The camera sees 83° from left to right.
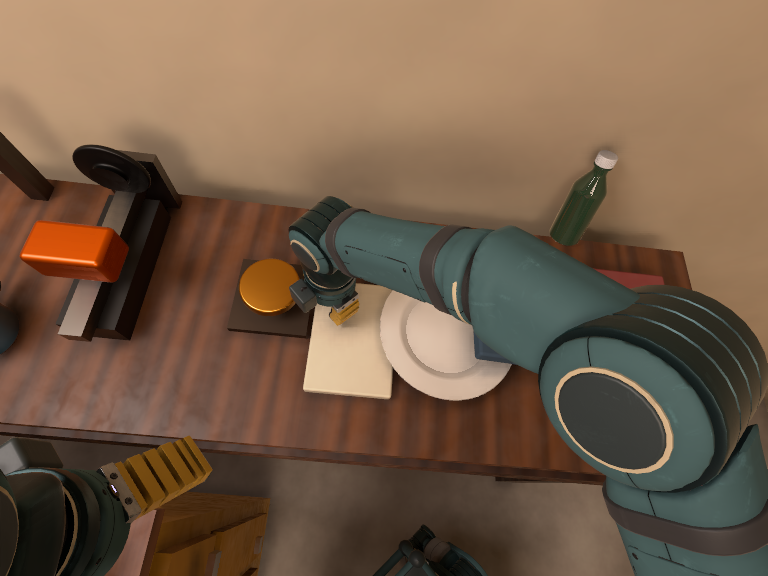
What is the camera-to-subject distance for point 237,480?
134.2 centimetres

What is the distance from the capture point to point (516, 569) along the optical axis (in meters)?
1.313

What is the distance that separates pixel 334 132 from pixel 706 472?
0.637 m

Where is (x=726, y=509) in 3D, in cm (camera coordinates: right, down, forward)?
(17.3, 11.2, 21.7)

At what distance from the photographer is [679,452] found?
0.678 feet

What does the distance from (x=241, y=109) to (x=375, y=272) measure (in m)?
0.433

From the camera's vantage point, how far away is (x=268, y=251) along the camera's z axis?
730 mm

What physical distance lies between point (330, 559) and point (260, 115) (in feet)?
4.053

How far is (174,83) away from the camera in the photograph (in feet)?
2.063

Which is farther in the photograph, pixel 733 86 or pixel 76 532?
pixel 733 86

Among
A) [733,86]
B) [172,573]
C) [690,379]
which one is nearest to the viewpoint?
[690,379]

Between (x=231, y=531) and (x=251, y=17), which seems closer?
(x=251, y=17)

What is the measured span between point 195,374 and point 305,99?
438mm

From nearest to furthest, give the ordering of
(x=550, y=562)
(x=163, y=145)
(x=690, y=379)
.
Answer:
(x=690, y=379) < (x=163, y=145) < (x=550, y=562)

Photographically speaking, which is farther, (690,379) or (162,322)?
(162,322)

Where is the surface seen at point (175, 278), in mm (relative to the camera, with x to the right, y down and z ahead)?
(-336, -15, 695)

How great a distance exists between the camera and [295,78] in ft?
1.987

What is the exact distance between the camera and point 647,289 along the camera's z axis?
0.263 metres

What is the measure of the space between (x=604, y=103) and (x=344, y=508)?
1271mm

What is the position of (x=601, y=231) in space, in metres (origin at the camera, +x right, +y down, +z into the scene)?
(0.450, -0.117, 0.891)

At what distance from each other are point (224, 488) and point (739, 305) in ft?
5.142

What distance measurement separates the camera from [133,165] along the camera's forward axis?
1.989 ft

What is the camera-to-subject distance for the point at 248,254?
0.725 metres
